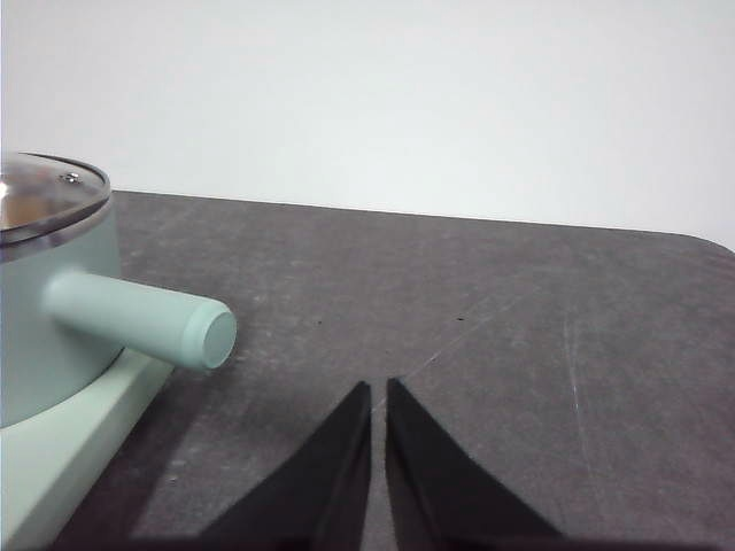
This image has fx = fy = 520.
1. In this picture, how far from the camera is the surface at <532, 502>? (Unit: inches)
11.5 in
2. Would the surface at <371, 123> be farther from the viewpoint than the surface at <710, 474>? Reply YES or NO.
YES
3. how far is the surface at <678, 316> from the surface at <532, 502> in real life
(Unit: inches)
12.3 in
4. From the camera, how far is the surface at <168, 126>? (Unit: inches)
27.9 in
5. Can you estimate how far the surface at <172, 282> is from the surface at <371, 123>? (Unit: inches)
13.5 in
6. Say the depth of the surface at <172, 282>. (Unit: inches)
19.7 in
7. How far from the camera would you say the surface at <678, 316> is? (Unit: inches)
20.1 in
